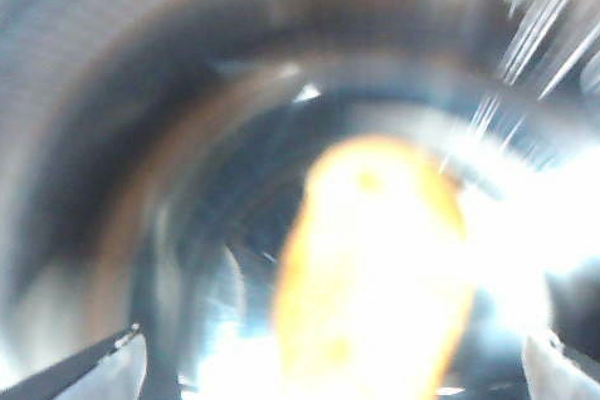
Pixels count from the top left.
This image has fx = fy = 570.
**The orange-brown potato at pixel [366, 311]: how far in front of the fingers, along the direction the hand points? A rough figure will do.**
2 cm

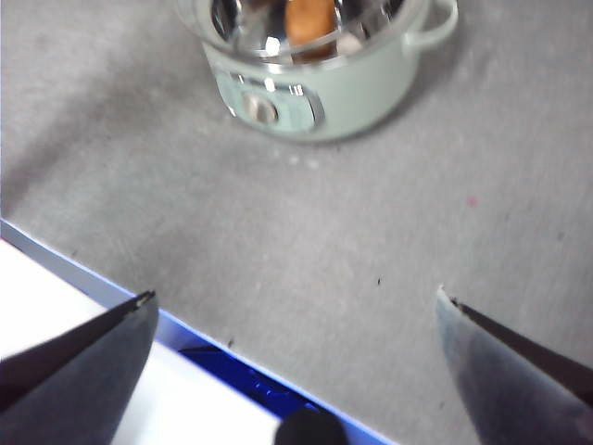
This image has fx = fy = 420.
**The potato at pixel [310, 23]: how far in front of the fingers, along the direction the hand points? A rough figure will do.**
37 cm

